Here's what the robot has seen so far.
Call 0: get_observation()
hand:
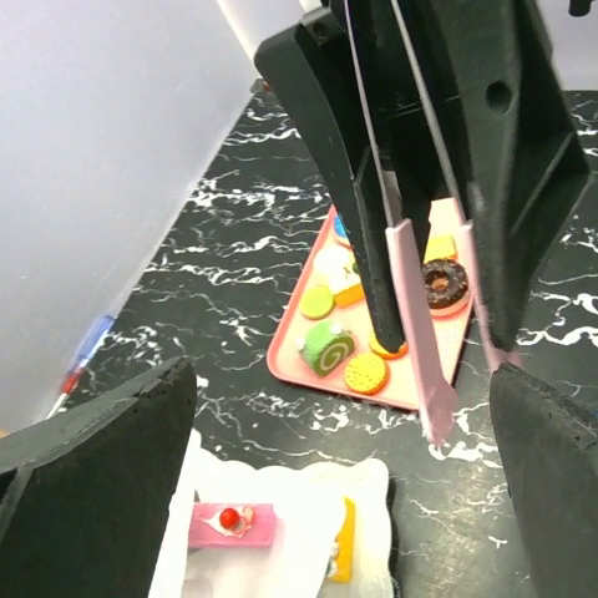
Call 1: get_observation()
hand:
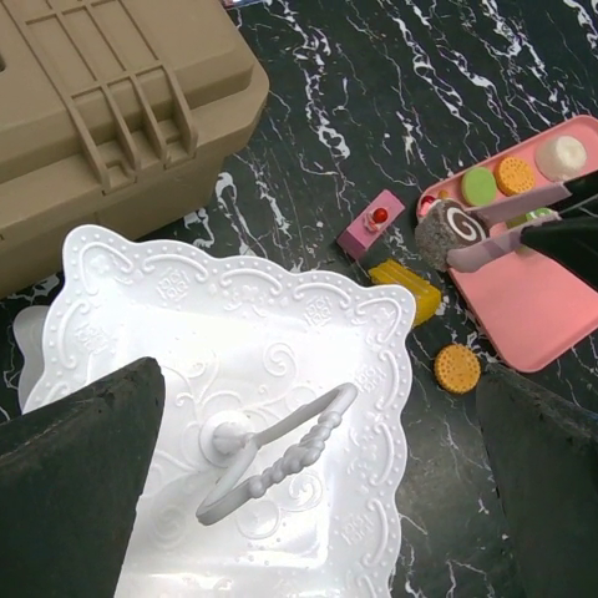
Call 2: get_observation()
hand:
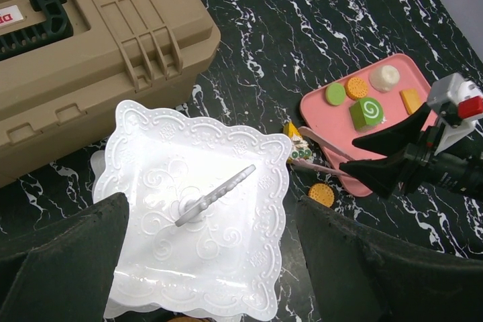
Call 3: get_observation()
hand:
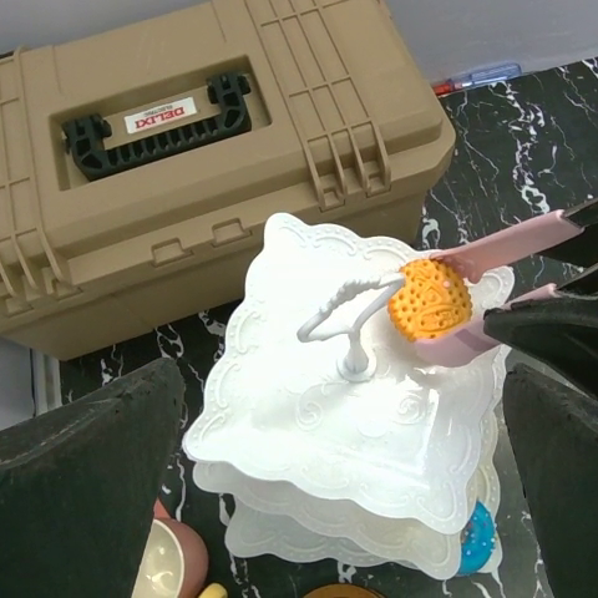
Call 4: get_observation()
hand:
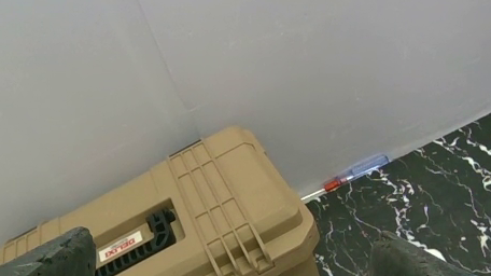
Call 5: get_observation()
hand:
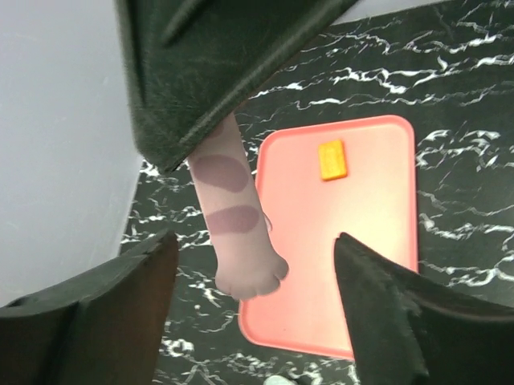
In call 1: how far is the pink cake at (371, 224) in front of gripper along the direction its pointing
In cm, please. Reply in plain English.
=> 30.0 centimetres along the approach axis.
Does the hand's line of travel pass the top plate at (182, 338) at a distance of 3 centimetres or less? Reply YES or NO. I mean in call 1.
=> NO
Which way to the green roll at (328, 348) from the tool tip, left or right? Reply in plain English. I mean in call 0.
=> Hmm, left.
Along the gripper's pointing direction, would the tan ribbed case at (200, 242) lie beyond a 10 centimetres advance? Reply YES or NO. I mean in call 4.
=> YES
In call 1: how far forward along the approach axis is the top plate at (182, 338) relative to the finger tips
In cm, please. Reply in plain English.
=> Estimated 4.4 centimetres.
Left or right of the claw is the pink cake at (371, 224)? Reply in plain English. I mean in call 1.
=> Right, as far as I can tell.
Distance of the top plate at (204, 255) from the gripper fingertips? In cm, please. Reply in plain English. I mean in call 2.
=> About 8.8 centimetres from the top plate at (204, 255).
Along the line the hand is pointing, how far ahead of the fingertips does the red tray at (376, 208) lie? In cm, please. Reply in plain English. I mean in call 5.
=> The red tray at (376, 208): 18.6 centimetres.
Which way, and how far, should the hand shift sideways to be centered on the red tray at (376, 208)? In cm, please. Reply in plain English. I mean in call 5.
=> 14.9 centimetres to the right or so.
